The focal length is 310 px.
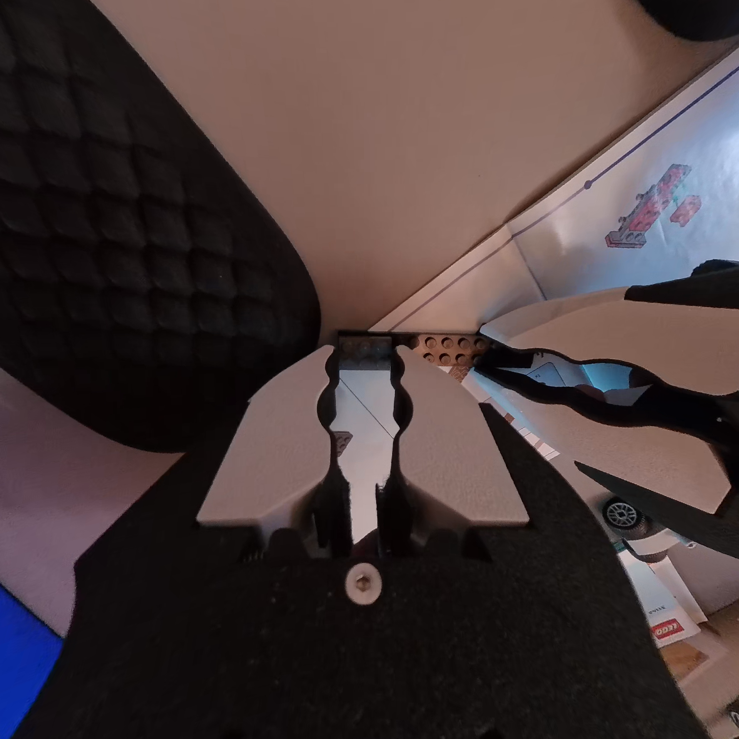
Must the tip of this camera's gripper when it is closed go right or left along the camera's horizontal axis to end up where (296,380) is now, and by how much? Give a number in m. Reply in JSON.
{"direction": "left", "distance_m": 0.023}

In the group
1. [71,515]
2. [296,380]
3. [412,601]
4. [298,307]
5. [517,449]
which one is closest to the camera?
[412,601]

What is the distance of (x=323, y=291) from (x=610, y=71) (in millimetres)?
140

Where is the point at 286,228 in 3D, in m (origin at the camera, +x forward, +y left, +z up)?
(0.132, 0.036, 0.060)

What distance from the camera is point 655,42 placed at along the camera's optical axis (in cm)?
11.6

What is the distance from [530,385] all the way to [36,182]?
0.656 feet

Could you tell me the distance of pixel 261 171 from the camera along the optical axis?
124mm

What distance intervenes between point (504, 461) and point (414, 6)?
6.11 inches

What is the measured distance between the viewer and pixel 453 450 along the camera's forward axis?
7.9 centimetres

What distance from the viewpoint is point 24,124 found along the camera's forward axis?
99 millimetres

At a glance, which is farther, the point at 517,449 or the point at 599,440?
the point at 599,440

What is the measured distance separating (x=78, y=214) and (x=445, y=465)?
147mm

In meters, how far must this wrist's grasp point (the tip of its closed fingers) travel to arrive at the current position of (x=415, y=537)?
0.11

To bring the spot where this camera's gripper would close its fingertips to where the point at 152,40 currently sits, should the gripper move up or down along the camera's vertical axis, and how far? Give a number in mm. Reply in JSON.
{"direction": "up", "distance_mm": 107}

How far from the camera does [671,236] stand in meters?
0.14

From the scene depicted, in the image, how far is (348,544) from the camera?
185 mm

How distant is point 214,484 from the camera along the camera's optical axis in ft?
0.23

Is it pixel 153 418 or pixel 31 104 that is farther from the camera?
pixel 153 418

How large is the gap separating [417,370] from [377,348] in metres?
0.04

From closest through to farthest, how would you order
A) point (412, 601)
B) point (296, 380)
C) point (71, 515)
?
point (412, 601) < point (296, 380) < point (71, 515)

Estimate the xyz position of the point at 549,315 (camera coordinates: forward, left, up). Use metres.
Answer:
(0.119, -0.069, 0.021)

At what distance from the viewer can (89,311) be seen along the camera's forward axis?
0.396 feet

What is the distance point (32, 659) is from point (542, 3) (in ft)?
1.38

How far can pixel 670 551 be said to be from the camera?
215mm

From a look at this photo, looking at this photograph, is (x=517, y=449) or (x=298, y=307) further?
(x=298, y=307)

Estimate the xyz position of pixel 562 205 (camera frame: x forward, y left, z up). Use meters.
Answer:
(0.134, -0.083, 0.071)

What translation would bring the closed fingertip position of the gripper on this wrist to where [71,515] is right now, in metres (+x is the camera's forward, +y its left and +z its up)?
(0.033, 0.169, -0.092)
